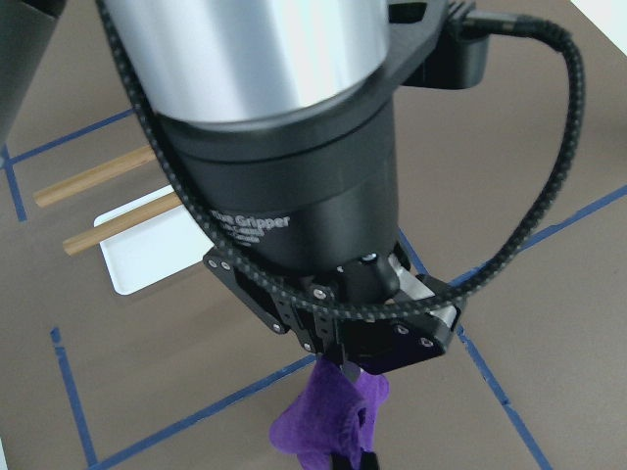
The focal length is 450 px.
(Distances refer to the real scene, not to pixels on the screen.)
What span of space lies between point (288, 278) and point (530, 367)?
0.41 meters

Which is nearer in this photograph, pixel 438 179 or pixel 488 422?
pixel 488 422

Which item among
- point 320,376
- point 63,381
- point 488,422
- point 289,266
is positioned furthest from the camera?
point 63,381

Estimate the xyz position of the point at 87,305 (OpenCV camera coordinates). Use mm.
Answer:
(-259, 82, 517)

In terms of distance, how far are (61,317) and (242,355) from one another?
8.43 inches

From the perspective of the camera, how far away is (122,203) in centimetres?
56.2

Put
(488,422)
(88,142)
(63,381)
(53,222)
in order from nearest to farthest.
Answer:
(488,422)
(63,381)
(53,222)
(88,142)

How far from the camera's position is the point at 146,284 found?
521 mm

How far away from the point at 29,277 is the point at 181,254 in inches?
7.13

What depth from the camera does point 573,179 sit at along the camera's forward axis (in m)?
0.55

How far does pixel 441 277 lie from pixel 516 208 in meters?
0.13

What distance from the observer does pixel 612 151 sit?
55.7 centimetres

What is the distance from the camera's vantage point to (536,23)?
6.30 inches

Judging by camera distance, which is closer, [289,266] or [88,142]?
[289,266]

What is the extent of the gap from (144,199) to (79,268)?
111 mm

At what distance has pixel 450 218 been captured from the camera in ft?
1.75

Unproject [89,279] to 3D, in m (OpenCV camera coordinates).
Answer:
(-0.262, 0.054, 0.528)

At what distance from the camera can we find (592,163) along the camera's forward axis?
0.55 m

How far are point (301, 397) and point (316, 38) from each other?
7.23 inches

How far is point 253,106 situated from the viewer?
11.7 centimetres

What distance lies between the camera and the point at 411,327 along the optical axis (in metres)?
0.17

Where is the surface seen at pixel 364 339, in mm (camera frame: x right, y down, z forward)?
(22, 47, 199)
